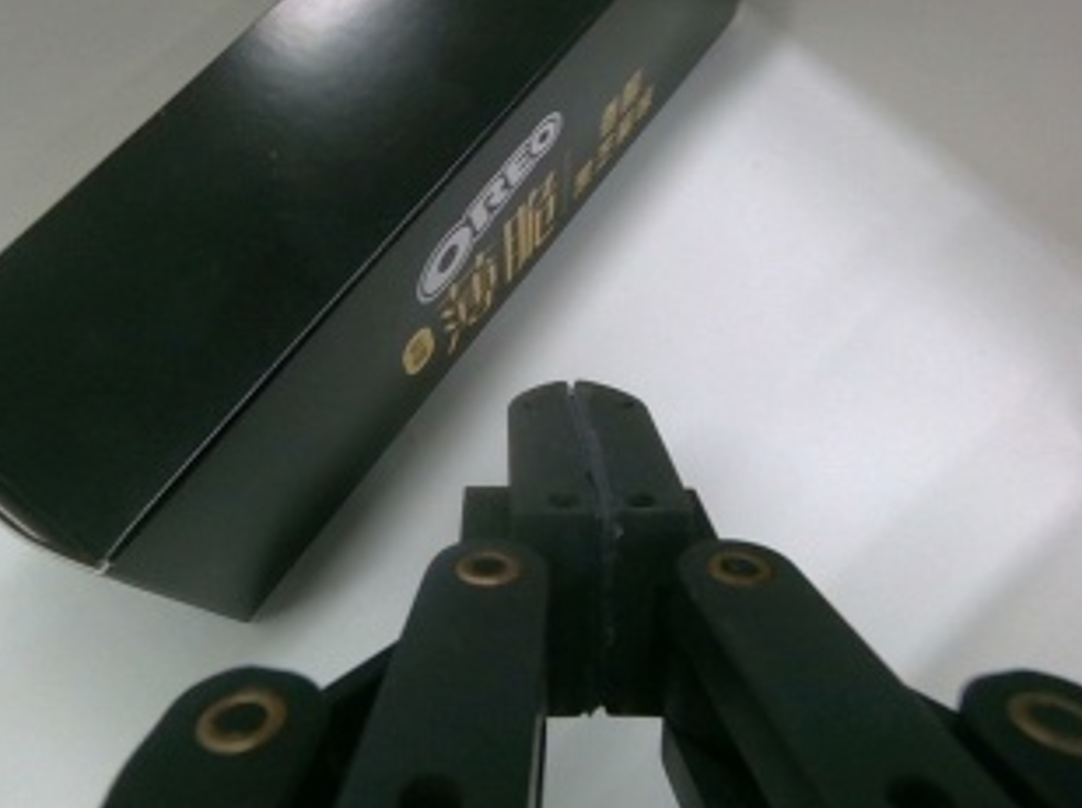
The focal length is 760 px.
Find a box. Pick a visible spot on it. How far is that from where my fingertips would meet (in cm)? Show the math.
Where the fingertips would meet: at (562, 449), depth: about 11.4 cm
Box: at (264, 278), depth: about 11.0 cm
Ahead = object depth - fingertip depth = 11.0 - 11.4 = -0.4 cm
Right of the fingertips: about -4.3 cm
Down from the fingertips: about -2.5 cm
Straight-line distance = sqrt(ahead^2 + right^2 + down^2) = sqrt((-0.4)^2 + (-4.3)^2 + (-2.5)^2) = 5.0 cm
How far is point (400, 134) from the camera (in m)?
0.119
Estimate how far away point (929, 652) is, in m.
0.137
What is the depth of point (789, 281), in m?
0.168
